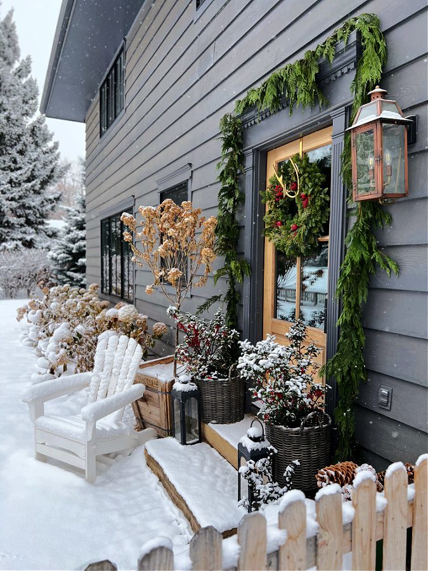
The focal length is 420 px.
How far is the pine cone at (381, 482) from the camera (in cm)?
185.0
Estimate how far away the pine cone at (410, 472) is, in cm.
176.4
